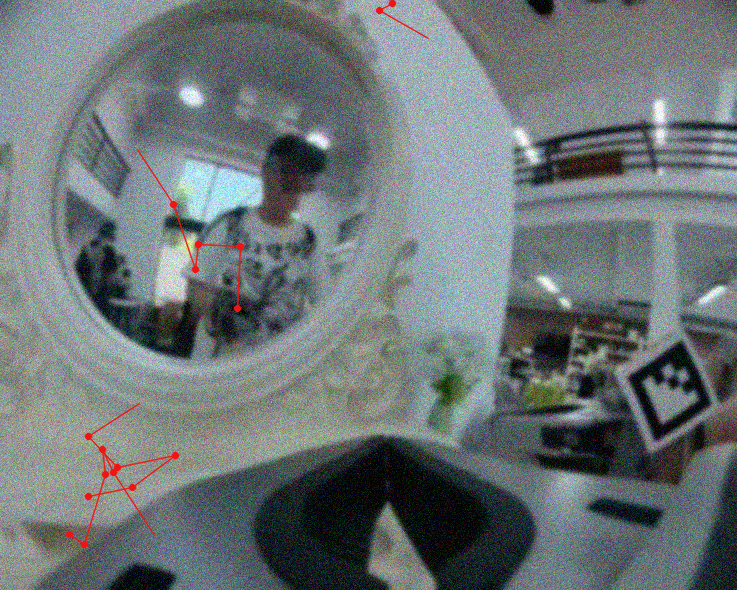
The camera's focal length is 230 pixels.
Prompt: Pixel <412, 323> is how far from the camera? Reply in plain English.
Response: Judging by eye, pixel <412, 323> is 0.412 metres from the camera.

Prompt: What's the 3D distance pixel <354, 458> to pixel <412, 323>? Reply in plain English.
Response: The distance separating pixel <354, 458> and pixel <412, 323> is roughly 0.348 metres.

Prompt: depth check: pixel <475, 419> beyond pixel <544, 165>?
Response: no

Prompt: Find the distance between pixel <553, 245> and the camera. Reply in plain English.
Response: Judging by eye, pixel <553, 245> is 2.335 metres from the camera.

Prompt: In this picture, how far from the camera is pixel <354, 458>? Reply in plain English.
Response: Measured from the camera, pixel <354, 458> is 0.075 metres away.

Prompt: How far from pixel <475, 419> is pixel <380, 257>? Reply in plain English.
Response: The segment joining pixel <380, 257> and pixel <475, 419> has a length of 0.675 metres.

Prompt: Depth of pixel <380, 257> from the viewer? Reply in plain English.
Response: Along the camera's viewing axis, pixel <380, 257> is 0.335 metres out.

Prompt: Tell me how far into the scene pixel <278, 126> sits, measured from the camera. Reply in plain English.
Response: In camera coordinates, pixel <278, 126> has a depth of 0.271 metres.

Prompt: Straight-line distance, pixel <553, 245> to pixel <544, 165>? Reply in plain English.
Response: The 3D distance between pixel <553, 245> and pixel <544, 165> comes to 0.970 metres.

